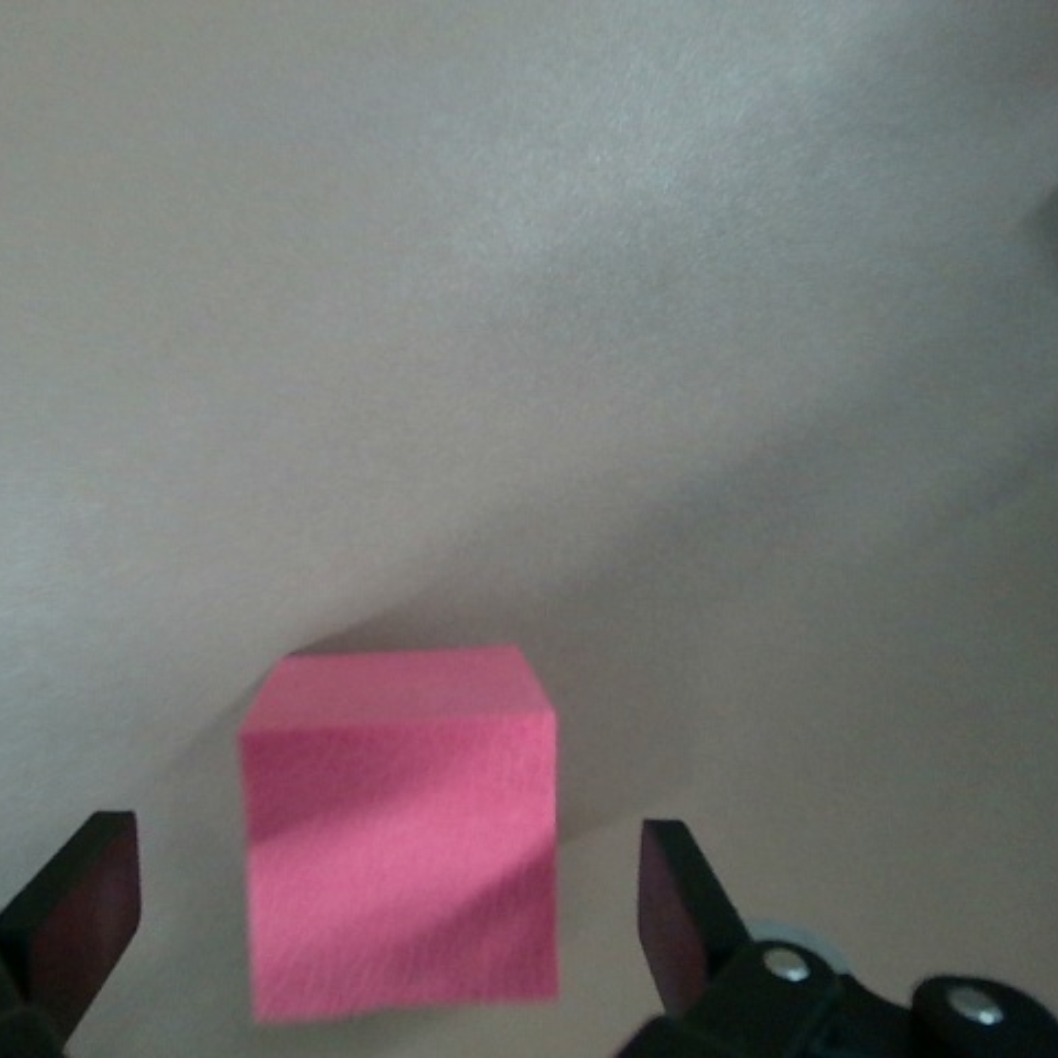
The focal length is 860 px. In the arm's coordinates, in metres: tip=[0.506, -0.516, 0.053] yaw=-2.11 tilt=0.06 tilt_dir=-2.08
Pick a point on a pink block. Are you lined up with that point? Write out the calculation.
Pink block: at (400, 770)
Where the gripper would land: (389, 861)
Offset right in the image ≈ 0.002 m
Offset up in the image ≈ 0.019 m
Image right, in the arm's axes = (cos(yaw), sin(yaw)) = (cos(-2.11), sin(-2.11)) = (-0.513, -0.858)
Image up, in the arm's axes = (-sin(yaw), cos(yaw)) = (0.858, -0.513)
Move = offset right × image right + offset up × image up = 0.002 × (-0.513, -0.858) + 0.019 × (0.858, -0.513) = (0.015, -0.011) m
Goal = tip + move = (0.506, -0.516) + (0.015, -0.011) = (0.521, -0.527) m
Length of the move = √(0.015² + (-0.011)²) = 0.019 m
Lined up (within 0.02 m)? 0.019 < 0.02, so yes
